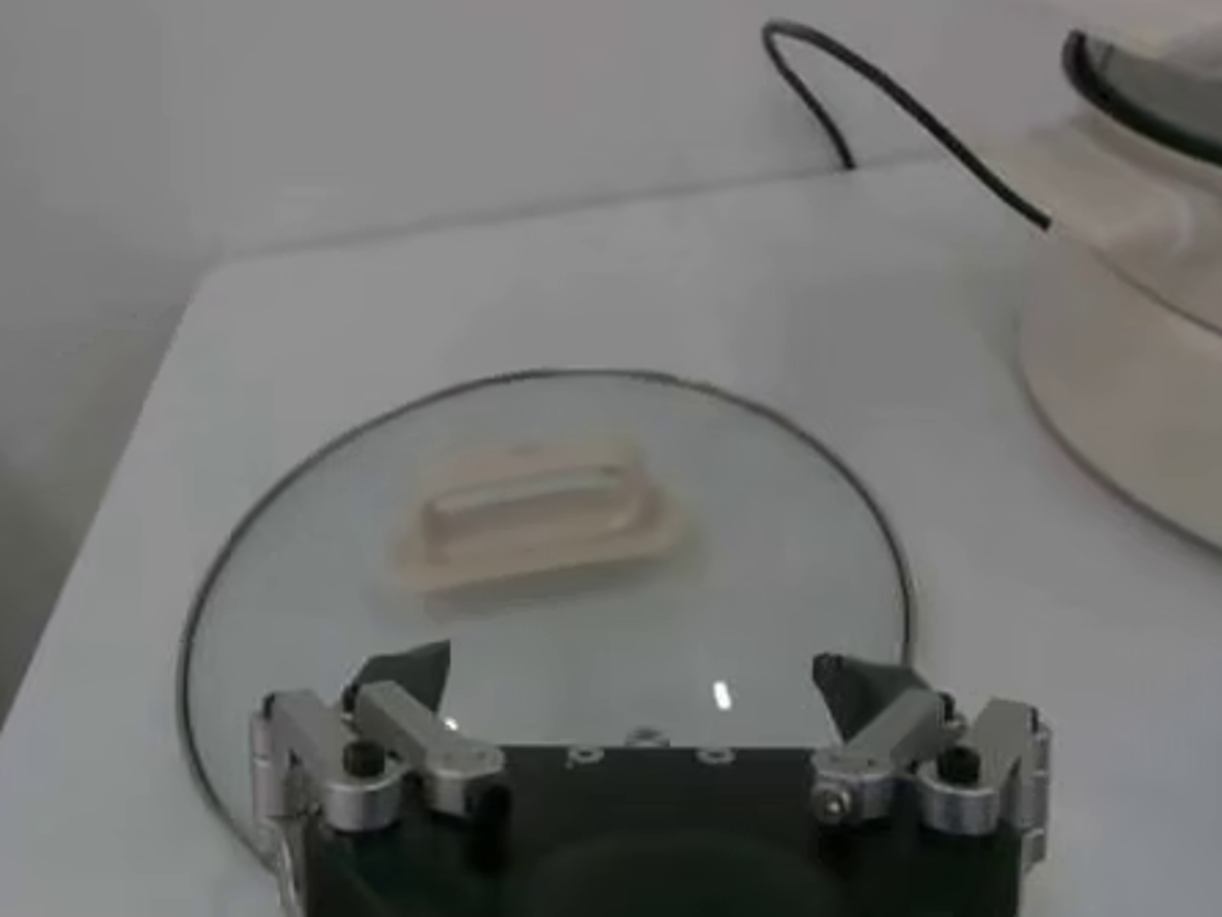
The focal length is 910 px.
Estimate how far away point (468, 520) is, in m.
0.325
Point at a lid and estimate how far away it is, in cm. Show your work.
Location: (602, 528)
Opposite edges: (186, 630), (885, 528)
Apparent size = sqrt((885 - 186)^2 + (630 - 528)^2) = 706 px
True size ≈ 28.1 cm
Distance = focal length * true size / apparent size = 910 * 28.1 / 706 = 36.2 cm
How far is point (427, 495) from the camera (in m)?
0.321
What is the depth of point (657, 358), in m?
0.475
